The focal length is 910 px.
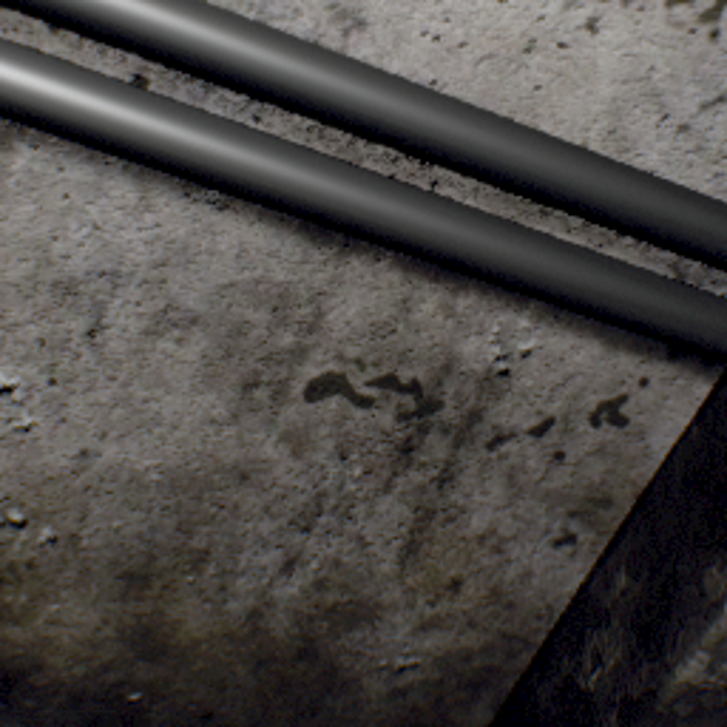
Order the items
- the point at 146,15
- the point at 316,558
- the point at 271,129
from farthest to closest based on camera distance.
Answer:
the point at 316,558
the point at 271,129
the point at 146,15

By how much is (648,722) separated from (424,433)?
15.8 inches

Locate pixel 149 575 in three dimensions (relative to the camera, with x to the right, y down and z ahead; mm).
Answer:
(-269, 252, 1258)

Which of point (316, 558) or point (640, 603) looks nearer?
point (640, 603)

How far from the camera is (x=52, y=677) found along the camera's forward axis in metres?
1.36

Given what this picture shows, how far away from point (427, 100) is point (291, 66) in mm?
127

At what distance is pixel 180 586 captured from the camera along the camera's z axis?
4.18ft

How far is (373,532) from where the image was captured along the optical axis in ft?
4.06

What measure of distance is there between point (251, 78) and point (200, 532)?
2.12ft

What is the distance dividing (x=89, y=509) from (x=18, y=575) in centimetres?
14

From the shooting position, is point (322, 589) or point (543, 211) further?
point (322, 589)

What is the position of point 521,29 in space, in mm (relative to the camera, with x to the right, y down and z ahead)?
(156, -328, 841)

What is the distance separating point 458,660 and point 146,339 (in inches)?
26.3

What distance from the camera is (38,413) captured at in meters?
1.10

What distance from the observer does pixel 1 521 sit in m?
1.19

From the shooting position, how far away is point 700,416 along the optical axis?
3.72 ft

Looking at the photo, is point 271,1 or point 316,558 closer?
point 271,1

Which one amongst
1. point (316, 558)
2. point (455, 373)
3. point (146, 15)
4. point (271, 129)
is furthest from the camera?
point (316, 558)

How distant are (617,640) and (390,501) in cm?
32

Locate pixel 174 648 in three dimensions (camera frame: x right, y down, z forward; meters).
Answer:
(-0.25, 0.36, 1.34)

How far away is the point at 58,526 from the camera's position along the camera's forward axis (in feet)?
3.94

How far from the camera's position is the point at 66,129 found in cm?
78

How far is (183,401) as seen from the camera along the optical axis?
1100 millimetres
